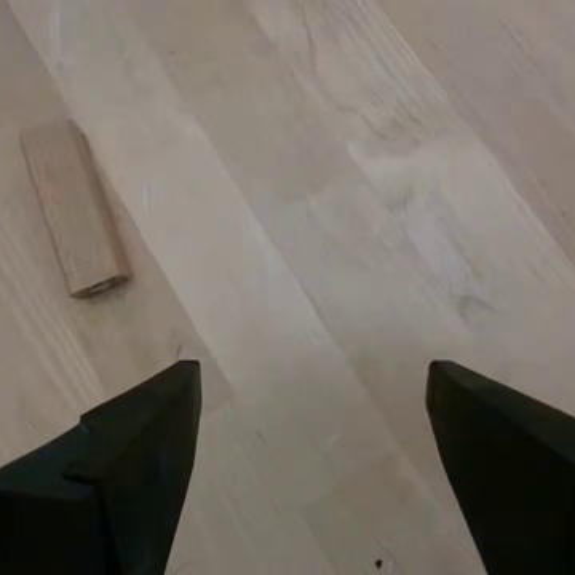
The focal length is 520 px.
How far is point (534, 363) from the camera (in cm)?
19.5
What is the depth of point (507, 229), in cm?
20.3
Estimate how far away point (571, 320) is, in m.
0.195
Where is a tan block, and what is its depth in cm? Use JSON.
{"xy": [74, 208], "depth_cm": 22.0}
